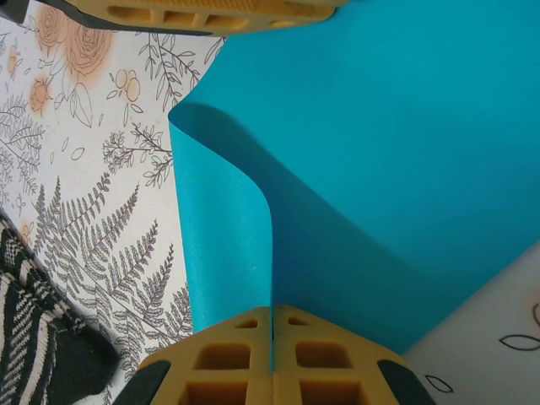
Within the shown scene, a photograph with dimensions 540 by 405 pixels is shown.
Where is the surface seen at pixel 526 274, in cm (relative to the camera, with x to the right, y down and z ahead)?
(5.1, 1.4, 6.6)

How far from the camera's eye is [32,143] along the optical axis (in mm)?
189

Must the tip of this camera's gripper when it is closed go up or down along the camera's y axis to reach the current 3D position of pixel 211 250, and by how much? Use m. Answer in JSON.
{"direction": "up", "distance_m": 0.019}

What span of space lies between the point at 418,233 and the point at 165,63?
0.107 meters

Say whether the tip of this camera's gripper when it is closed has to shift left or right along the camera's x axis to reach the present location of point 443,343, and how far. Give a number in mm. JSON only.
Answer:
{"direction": "right", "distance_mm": 38}

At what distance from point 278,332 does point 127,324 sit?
0.091 meters

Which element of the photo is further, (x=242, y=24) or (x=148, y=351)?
(x=148, y=351)

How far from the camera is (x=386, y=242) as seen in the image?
0.079m

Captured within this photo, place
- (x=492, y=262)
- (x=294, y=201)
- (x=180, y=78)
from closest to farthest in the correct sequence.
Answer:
(x=492, y=262)
(x=294, y=201)
(x=180, y=78)

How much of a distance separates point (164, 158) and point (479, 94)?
10.1 cm

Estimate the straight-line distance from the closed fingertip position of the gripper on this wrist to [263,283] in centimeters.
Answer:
1.1

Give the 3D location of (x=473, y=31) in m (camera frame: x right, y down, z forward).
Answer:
(0.042, -0.035, 0.068)

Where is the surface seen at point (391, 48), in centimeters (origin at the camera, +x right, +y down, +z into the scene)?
(2.8, -3.6, 7.8)

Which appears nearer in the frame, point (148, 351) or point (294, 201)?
point (294, 201)

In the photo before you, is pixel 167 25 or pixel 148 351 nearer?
pixel 167 25

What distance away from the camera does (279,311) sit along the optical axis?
0.282 ft

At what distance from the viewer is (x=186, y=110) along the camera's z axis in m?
0.113

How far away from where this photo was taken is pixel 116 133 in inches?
5.62

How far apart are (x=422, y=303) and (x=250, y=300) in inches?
1.85

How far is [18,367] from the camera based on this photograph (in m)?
0.172

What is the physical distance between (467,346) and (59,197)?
0.607ft

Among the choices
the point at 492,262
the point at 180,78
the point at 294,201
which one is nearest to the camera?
the point at 492,262

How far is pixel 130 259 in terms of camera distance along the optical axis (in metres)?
0.137

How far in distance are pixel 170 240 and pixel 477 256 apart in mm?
97

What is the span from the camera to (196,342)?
0.071m

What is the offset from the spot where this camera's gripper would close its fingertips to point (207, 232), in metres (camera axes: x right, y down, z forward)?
(-0.021, -0.024, 0.013)

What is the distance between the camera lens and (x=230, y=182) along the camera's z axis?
0.330 feet
